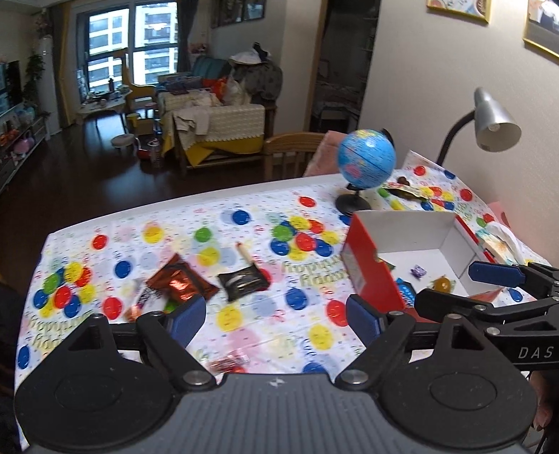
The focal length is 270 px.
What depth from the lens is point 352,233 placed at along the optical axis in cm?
47.4

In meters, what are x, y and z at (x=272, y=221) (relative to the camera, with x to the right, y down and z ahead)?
(-0.016, -0.011, 0.595)

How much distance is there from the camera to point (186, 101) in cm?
216.5

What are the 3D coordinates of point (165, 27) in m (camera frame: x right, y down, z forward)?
(-1.897, -3.394, 3.295)

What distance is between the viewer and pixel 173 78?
348.6 centimetres

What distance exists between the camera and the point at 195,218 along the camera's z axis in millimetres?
576

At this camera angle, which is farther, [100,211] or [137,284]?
[100,211]

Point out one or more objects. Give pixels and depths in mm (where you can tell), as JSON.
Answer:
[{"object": "small stick", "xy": [244, 252], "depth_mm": 507}, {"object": "brown-orange packet", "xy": [180, 284], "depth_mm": 380}, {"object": "grey desk lamp", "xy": [494, 121]}, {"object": "tissue pack", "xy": [500, 242], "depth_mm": 498}, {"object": "orange candy", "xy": [441, 283], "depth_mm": 455}, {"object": "purple candy", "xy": [418, 270], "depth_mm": 508}]

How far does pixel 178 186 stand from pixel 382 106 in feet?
5.281

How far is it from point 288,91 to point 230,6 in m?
1.776

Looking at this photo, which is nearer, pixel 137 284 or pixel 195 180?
pixel 137 284

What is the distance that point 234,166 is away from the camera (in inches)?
89.76

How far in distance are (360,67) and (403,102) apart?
121.86 inches

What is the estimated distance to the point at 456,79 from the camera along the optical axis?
751mm

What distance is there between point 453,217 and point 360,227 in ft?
0.889

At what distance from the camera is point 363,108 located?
1.267 m

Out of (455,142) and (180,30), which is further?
(180,30)

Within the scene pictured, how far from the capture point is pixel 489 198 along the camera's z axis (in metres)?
0.770
